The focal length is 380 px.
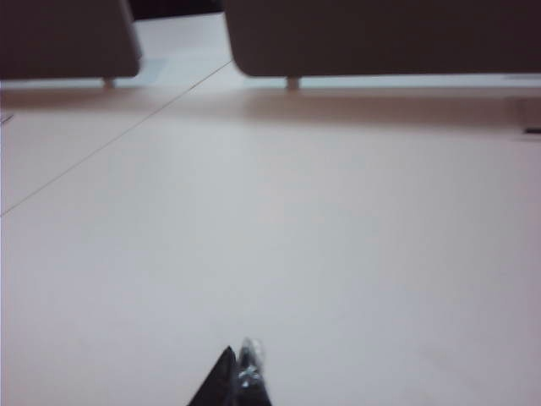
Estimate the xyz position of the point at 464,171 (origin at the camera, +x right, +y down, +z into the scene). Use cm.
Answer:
(18.2, -2.9, 37.2)

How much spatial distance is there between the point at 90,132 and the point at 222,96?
0.214 metres

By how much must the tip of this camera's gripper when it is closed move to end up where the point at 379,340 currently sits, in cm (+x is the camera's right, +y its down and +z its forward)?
(7.4, 4.9, 14.3)

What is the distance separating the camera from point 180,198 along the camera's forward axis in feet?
1.331

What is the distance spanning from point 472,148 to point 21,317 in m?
0.441

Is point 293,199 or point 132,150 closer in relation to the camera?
point 293,199

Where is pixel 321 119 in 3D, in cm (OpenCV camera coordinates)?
(6.2, -11.0, 51.6)

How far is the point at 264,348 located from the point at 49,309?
17.8cm

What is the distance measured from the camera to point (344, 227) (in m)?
0.332

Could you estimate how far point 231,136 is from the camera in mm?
513

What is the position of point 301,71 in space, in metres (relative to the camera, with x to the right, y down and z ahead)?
(0.040, -0.203, 0.599)

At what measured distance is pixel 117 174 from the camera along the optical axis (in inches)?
18.47

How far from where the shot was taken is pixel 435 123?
1.518 ft

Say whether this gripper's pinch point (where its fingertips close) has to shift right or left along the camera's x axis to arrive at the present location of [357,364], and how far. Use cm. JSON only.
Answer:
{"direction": "right", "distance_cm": 5.7}

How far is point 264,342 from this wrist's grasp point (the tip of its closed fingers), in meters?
0.162

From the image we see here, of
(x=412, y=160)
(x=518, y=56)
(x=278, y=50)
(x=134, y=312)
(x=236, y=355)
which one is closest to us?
(x=236, y=355)

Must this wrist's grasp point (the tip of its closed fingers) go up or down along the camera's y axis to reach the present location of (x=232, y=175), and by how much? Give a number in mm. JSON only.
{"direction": "up", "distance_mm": 67}

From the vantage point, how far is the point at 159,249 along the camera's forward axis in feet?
1.117

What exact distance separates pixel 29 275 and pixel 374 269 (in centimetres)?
29.4

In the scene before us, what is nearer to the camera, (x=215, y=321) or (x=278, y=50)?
(x=215, y=321)

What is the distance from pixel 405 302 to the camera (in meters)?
0.259

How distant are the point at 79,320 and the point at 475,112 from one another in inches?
18.63

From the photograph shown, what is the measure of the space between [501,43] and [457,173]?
0.227 meters

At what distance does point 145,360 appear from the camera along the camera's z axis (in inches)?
9.87

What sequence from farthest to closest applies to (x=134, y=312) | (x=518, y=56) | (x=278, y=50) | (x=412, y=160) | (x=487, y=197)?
(x=278, y=50) → (x=518, y=56) → (x=412, y=160) → (x=487, y=197) → (x=134, y=312)

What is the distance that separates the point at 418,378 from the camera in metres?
0.216

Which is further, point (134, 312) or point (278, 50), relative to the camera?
point (278, 50)
